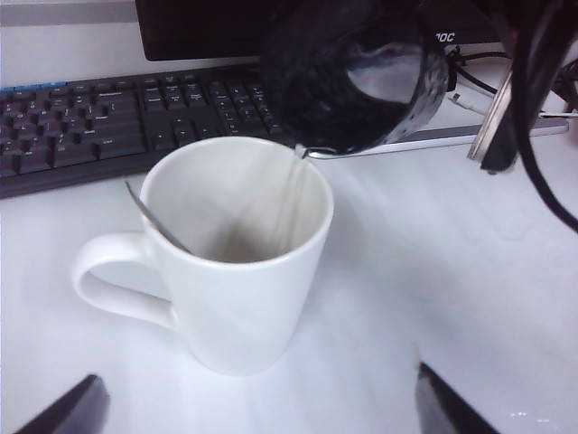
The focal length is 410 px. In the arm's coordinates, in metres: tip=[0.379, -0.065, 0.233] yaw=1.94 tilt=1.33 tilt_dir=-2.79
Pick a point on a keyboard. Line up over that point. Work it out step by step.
Keyboard: at (91, 118)
Spot straight below the gripper: below the picture
Offset right in the picture ≈ -0.168 m
Offset up in the picture ≈ 0.279 m
Picture right, in the arm's axes = (cos(yaw), sin(yaw)) = (cos(1.94), sin(1.94)) = (-0.361, 0.933)
Picture up, in the arm's axes = (-sin(yaw), cos(yaw)) = (-0.933, -0.361)
Move = offset right × picture right + offset up × picture up = -0.168 × (-0.361, 0.933) + 0.279 × (-0.933, -0.361) = (-0.200, -0.257) m
Target = tip + move = (0.379, -0.065) + (-0.200, -0.257) = (0.179, -0.322) m
Length of the move = √((-0.200)² + (-0.257)²) = 0.326 m
Lined up to begin with (within 0.02 m)? 0.326 ≥ 0.02, so no
